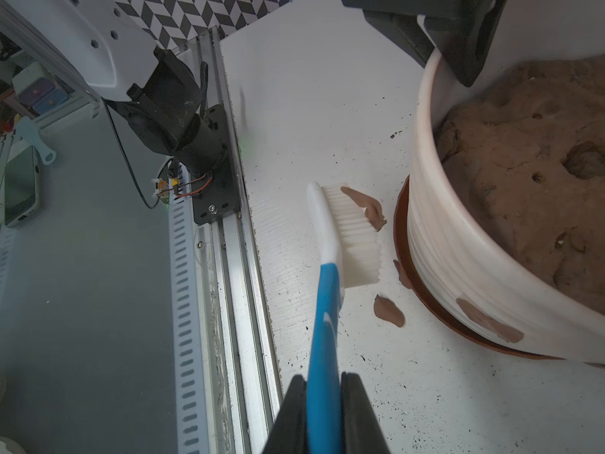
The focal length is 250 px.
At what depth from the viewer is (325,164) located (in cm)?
33.3

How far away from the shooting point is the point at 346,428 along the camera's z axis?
0.066 m

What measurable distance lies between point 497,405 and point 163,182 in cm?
46.8

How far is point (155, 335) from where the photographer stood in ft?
1.039

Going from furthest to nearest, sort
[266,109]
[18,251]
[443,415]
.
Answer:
[18,251]
[266,109]
[443,415]

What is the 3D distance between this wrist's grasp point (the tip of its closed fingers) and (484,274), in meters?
0.080

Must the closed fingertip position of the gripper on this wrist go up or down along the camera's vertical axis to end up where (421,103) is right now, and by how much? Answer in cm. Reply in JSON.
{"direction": "up", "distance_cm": 11.1}

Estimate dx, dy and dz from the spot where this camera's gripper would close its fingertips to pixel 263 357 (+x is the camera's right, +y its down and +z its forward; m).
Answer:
(-0.048, 0.080, 0.181)

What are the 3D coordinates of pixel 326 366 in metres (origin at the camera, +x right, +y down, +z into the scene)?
(0.007, 0.038, 0.074)

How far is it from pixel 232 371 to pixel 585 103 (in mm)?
356

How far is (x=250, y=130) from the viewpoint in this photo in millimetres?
388

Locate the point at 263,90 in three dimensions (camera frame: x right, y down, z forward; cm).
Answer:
(-6.2, -20.2, 40.8)

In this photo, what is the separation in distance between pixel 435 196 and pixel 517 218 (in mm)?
70

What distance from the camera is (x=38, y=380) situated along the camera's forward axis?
34.1 centimetres

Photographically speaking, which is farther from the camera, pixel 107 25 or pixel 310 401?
pixel 107 25

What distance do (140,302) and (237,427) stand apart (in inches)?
7.79

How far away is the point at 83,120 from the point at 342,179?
0.545 meters

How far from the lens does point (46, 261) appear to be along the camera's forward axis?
412mm

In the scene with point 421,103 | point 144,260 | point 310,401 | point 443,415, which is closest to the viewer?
point 310,401

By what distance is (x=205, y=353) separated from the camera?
0.291m

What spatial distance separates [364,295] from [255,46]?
430mm

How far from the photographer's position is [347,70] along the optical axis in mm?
375

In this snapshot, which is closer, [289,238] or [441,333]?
[441,333]

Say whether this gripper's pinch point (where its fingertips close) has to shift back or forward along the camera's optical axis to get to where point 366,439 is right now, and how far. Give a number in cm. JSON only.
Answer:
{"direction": "back", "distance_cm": 3.4}

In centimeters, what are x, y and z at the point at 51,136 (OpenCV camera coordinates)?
(-51.5, -17.4, 52.5)

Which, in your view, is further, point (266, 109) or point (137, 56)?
point (266, 109)

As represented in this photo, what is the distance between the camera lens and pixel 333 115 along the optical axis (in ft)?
1.165
